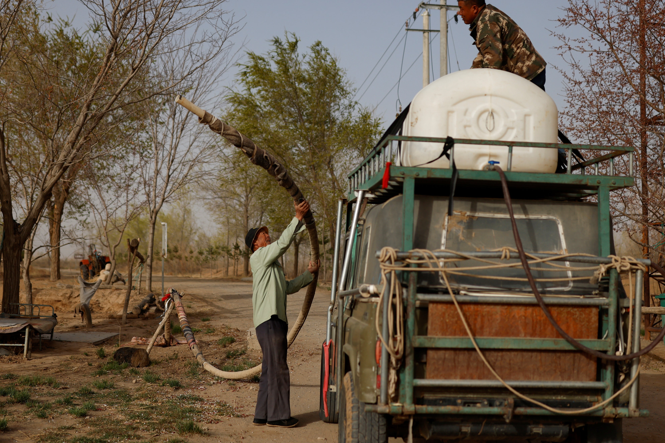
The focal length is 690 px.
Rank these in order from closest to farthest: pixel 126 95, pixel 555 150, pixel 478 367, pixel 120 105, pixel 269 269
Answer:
pixel 478 367, pixel 555 150, pixel 269 269, pixel 120 105, pixel 126 95

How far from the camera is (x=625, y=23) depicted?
13744 millimetres

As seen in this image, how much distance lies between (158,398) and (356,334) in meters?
4.28

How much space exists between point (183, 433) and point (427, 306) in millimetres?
3416

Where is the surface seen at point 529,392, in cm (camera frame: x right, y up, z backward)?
(125, -109, -441)

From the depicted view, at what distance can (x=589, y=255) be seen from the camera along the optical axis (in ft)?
15.4

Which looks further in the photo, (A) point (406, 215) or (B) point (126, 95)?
(B) point (126, 95)

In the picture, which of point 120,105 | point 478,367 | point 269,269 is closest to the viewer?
point 478,367

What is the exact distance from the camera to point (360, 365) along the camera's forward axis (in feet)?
15.5

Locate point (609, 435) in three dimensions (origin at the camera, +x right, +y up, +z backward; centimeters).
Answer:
(188, -145, -472)

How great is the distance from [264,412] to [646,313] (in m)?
5.28

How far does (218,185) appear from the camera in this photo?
37640 mm

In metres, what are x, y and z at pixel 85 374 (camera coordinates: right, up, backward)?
(-3.54, -2.19, -9.97)

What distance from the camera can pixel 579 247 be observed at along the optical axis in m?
5.01

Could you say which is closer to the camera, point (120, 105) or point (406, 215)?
point (406, 215)

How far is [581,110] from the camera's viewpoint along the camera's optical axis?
14664mm

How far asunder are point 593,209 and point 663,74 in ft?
31.2

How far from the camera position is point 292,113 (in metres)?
29.9

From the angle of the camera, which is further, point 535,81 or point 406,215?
point 535,81

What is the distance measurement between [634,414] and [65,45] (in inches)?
949

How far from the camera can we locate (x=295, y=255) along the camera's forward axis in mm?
35239

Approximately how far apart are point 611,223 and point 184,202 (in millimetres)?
54454

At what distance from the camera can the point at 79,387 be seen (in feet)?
29.1
